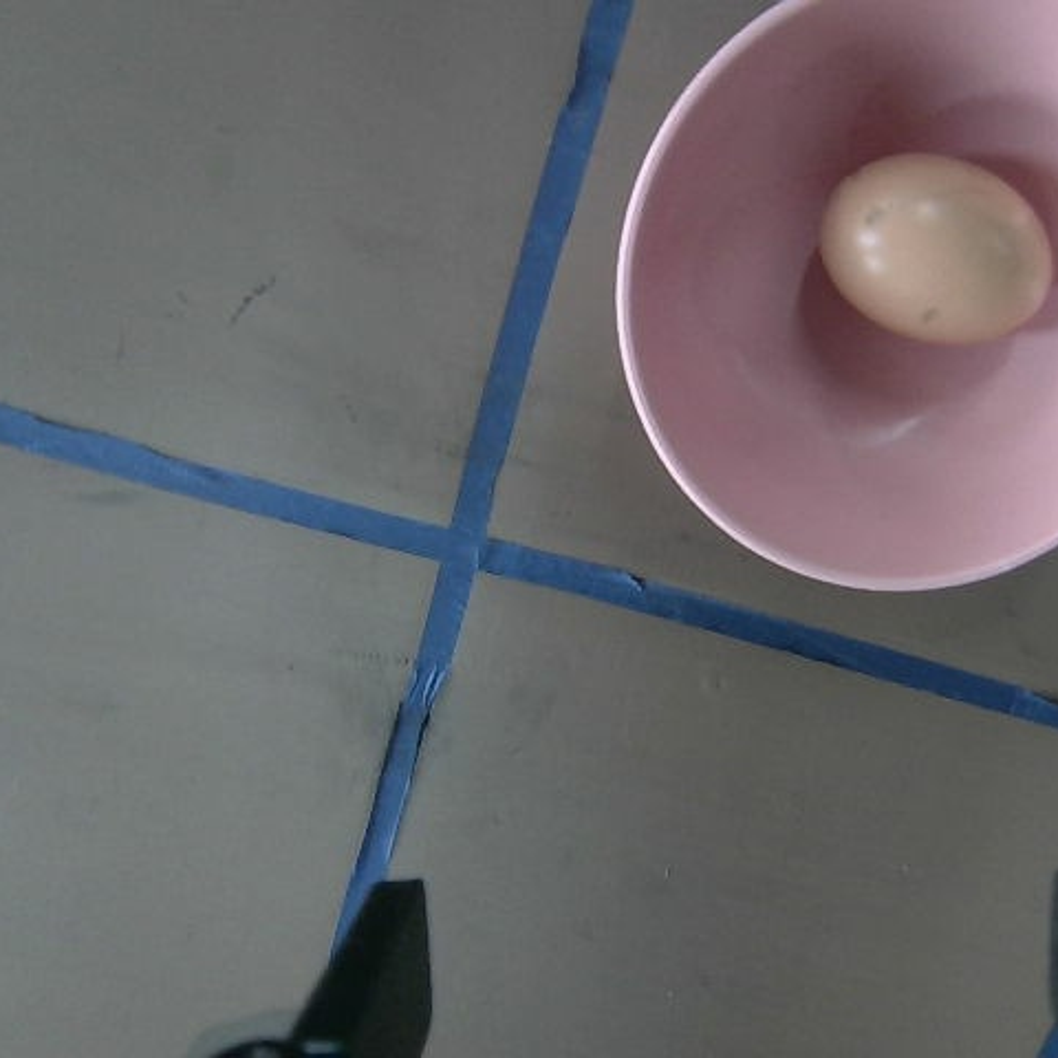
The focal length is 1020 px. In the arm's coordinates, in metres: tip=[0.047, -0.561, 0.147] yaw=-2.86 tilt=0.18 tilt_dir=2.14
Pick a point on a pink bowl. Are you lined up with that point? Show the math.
Pink bowl: pixel (869, 457)
Spot straight below the gripper: (669, 596)
Error right in the image ≈ 0.052 m
Error up in the image ≈ 0.044 m
Image right, in the arm's axes = (cos(yaw), sin(yaw)) = (cos(-2.86), sin(-2.86)) = (-0.961, -0.278)
Image up, in the arm's axes = (-sin(yaw), cos(yaw)) = (0.278, -0.961)
Move = error right · image right + error up · image up = 0.052 · (-0.961, -0.278) + 0.044 · (0.278, -0.961) = (-0.038, -0.057) m
Target = tip + move = (0.047, -0.561) + (-0.038, -0.057) = (0.009, -0.618) m
Length of the move = √((-0.038)² + (-0.057)²) = 0.069 m
Lined up (within 0.02 m)? 0.069 ≥ 0.02, so no
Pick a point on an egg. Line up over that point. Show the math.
Egg: pixel (937, 252)
Spot straight below the gripper: (669, 596)
Error right in the image ≈ 0.060 m
Error up in the image ≈ 0.097 m
Image right, in the arm's axes = (cos(yaw), sin(yaw)) = (cos(-2.86), sin(-2.86)) = (-0.961, -0.278)
Image up, in the arm's axes = (-sin(yaw), cos(yaw)) = (0.278, -0.961)
Move = error right · image right + error up · image up = 0.060 · (-0.961, -0.278) + 0.097 · (0.278, -0.961) = (-0.031, -0.110) m
Target = tip + move = (0.047, -0.561) + (-0.031, -0.110) = (0.016, -0.671) m
Length of the move = √((-0.031)² + (-0.110)²) = 0.114 m
Lined up already (within 0.02 m)? 0.114 ≥ 0.02, so no
